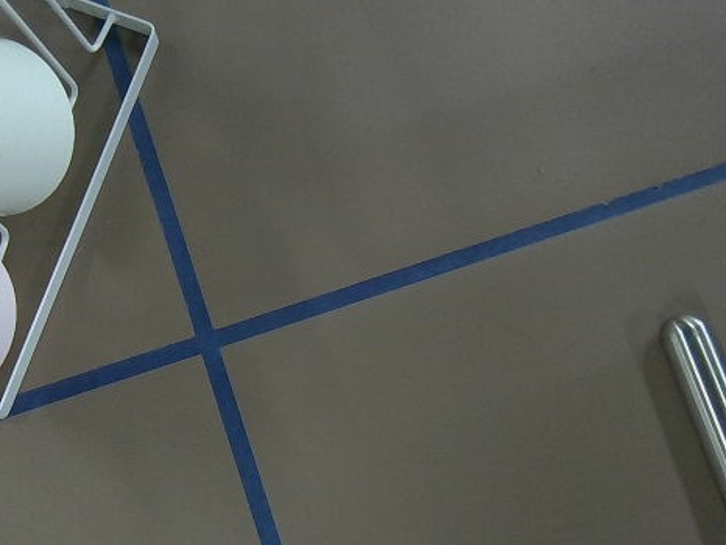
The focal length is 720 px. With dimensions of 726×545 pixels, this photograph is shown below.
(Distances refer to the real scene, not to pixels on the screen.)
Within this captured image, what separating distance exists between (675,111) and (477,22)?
0.12 metres

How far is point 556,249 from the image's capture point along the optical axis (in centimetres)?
41.0

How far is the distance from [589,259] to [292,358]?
17.4 centimetres

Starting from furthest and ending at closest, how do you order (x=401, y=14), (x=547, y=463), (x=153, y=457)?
1. (x=401, y=14)
2. (x=547, y=463)
3. (x=153, y=457)

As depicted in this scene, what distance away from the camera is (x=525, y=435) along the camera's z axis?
390mm

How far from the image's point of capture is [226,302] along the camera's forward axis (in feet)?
1.26

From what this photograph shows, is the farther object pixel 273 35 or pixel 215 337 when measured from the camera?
pixel 273 35

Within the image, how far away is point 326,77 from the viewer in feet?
1.35

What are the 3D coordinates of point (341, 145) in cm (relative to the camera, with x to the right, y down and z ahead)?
(-1.2, -7.1, 40.6)

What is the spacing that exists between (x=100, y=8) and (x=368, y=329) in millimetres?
230

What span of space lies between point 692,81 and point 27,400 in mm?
412

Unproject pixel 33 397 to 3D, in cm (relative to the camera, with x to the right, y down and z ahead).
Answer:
(-17.1, 6.5, 36.3)

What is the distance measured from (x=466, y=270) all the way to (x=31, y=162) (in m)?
0.23

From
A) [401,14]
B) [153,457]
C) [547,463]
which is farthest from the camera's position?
[401,14]

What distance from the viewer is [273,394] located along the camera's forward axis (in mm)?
378

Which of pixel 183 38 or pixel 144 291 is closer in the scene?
pixel 144 291

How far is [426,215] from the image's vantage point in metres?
0.41

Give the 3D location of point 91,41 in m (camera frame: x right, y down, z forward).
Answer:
(-0.152, -0.129, 0.400)

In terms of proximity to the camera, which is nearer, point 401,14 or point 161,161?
point 161,161

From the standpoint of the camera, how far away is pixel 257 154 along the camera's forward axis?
0.40 m

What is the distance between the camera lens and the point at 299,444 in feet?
1.23

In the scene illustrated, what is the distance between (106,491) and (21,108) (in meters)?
0.20

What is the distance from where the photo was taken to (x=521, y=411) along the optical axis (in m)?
0.39
